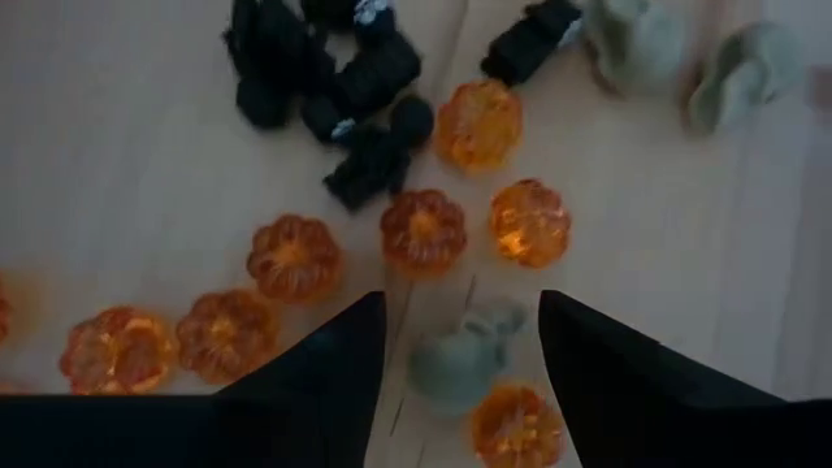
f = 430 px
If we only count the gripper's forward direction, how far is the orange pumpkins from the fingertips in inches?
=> 0.4 in
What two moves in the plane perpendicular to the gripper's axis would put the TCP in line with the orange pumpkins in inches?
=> Left by 0.3 in, then up by 0.7 in
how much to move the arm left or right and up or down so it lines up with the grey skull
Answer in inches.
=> Right by 0.0 in, then down by 0.5 in
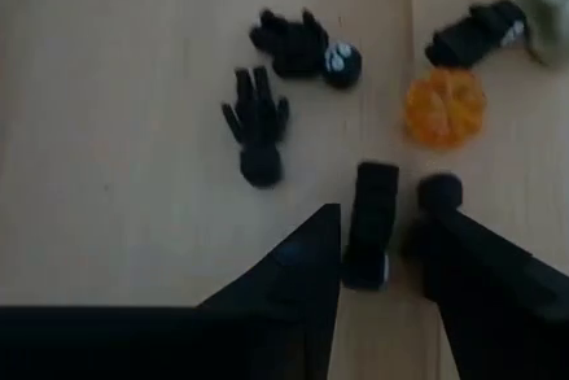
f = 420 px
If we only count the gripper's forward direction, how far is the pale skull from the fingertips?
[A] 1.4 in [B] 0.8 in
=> A
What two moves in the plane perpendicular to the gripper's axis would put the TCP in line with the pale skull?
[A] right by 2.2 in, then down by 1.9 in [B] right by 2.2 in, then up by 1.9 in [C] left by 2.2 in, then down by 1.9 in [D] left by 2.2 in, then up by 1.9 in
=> B
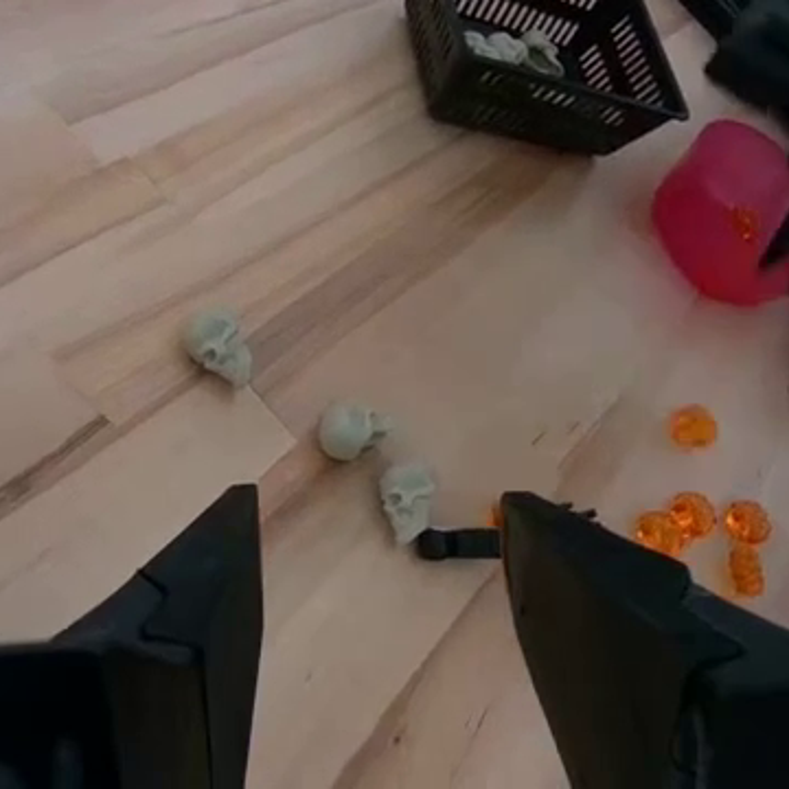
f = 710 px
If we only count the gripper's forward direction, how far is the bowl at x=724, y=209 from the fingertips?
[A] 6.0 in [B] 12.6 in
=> B
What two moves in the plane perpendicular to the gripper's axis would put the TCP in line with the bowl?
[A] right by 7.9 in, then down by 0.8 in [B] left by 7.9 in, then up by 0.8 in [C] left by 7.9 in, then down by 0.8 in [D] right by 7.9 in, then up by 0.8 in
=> D
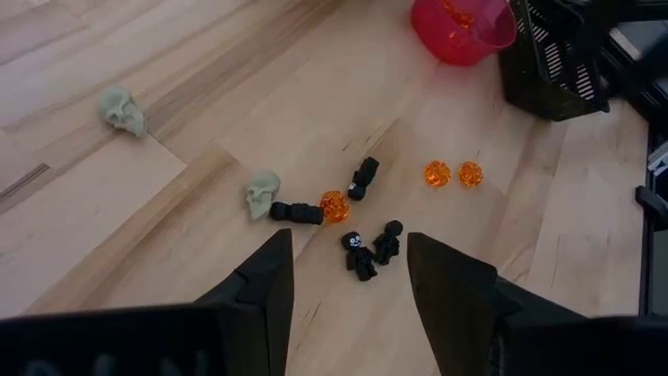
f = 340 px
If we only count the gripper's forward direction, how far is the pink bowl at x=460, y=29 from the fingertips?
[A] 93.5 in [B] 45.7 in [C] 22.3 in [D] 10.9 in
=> D
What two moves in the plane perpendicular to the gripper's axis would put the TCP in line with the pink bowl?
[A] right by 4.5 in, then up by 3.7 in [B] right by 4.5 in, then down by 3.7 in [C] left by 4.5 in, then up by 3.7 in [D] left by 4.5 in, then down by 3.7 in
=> A
